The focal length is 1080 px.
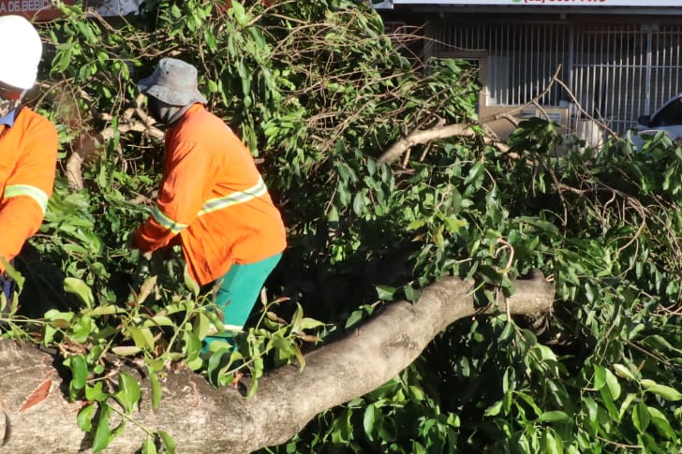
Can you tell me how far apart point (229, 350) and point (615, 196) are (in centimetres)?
296

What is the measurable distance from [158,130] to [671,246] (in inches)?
112

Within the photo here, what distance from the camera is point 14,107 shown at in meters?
4.15

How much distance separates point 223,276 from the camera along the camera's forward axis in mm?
4537

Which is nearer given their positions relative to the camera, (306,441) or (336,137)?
(306,441)

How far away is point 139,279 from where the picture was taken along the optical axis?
4.78 m

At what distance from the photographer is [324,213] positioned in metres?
5.60

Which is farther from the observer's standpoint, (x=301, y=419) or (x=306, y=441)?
(x=306, y=441)

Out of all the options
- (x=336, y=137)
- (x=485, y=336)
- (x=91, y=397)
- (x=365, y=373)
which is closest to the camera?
(x=91, y=397)

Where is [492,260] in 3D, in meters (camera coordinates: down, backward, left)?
(0.15, -4.77, -0.67)

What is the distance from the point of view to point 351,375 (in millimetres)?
3835

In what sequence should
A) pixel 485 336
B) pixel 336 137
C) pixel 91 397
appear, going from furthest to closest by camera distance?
pixel 336 137, pixel 485 336, pixel 91 397

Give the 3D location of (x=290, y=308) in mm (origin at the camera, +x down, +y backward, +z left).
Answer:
(411, -5486, 253)

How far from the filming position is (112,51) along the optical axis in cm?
598

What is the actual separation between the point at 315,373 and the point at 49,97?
9.41ft

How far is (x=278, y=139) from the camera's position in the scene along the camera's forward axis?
5780 mm

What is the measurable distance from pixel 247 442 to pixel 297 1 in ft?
11.9

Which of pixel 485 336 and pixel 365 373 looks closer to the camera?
pixel 365 373

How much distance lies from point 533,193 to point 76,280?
10.2 ft

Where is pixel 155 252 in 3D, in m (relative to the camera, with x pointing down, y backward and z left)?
(0.11, -4.66, 0.80)

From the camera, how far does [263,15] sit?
20.4 ft

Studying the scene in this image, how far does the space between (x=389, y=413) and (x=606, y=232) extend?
6.03 ft

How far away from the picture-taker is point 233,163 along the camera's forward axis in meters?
4.48
